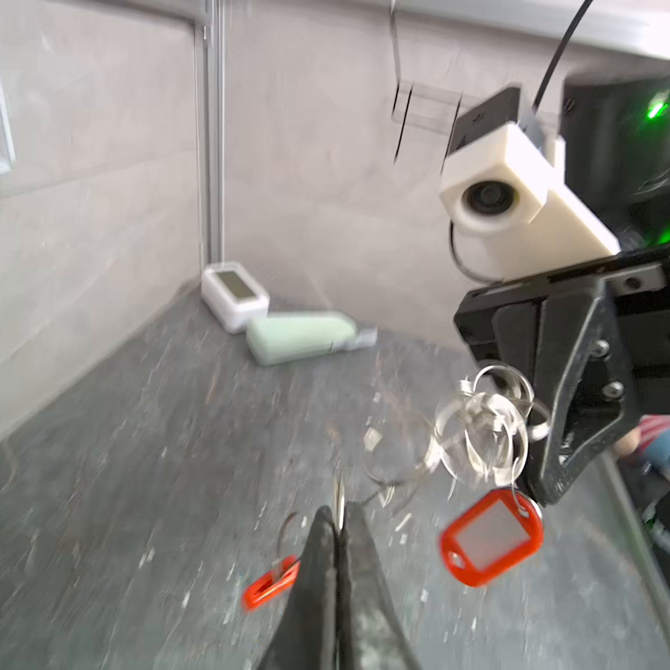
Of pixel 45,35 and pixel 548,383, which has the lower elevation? Pixel 548,383
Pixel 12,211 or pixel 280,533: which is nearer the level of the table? Pixel 280,533
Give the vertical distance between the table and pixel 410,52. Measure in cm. 40.7 centimetres
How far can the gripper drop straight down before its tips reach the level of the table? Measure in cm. 28.9 centimetres
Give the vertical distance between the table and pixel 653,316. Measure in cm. 31.8 centimetres
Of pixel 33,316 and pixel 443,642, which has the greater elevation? Pixel 33,316
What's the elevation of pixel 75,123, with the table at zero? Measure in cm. 27.7 centimetres
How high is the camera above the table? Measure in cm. 38.1 centimetres
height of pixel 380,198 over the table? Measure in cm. 20.3 centimetres
